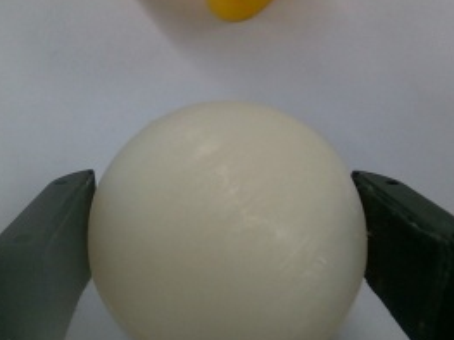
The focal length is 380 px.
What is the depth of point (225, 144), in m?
0.079
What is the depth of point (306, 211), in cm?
7.6
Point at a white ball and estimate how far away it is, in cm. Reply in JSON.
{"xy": [227, 230], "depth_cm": 7.3}
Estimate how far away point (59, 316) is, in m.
0.072
